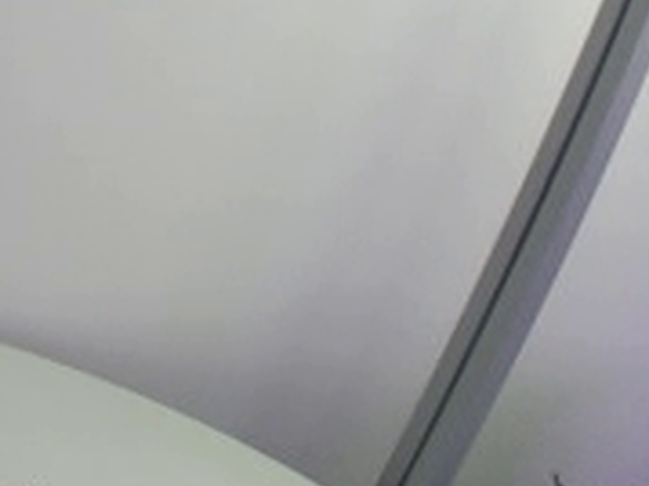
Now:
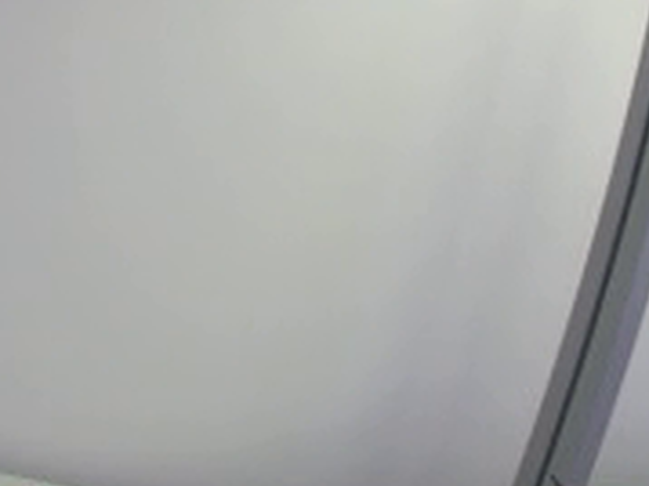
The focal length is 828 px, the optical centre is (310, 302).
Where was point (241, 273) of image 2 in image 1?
[181, 157]
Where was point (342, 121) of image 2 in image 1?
[299, 17]
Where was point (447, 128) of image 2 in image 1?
[405, 34]
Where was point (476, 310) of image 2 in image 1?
[413, 215]
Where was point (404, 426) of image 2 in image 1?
[328, 319]
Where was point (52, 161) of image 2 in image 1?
[6, 33]
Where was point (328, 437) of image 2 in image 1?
[252, 322]
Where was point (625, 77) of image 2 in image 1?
[595, 6]
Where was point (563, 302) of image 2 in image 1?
[502, 218]
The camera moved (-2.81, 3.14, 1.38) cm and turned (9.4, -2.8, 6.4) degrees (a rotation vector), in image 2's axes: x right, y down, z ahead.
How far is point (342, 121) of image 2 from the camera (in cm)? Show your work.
In image 1: (299, 17)
Lens distortion: too large to triangulate
Depth by eye: about 83.8 cm
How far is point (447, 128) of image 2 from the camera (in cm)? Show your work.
In image 1: (405, 34)
Lens distortion: too large to triangulate
Depth by eye: about 88.4 cm
